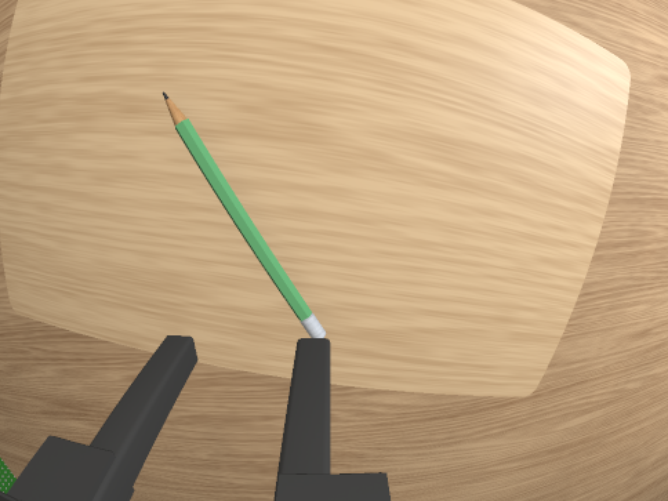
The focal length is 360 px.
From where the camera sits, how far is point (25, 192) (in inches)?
6.26

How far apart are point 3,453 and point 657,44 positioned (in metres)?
0.716

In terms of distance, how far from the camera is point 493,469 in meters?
0.233

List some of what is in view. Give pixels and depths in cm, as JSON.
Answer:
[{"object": "pencil", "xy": [243, 221], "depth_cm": 16.2}]

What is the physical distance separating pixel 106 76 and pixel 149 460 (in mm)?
272

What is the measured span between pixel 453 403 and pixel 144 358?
20.0cm

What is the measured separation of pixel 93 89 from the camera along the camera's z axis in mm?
145

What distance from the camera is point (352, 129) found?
0.158 meters

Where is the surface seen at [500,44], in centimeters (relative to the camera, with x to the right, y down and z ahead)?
(8.2, -10.4, 14.5)

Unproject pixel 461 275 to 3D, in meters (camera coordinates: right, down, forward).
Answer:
(0.068, 0.013, 0.180)

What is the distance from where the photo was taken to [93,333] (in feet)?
0.614

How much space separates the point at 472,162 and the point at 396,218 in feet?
0.157

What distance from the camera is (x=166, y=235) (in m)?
0.170

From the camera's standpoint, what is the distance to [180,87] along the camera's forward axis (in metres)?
0.149

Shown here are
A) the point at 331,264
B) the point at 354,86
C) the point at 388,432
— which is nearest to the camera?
the point at 354,86

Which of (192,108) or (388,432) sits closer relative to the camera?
(192,108)

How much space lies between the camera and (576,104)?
15.3 cm
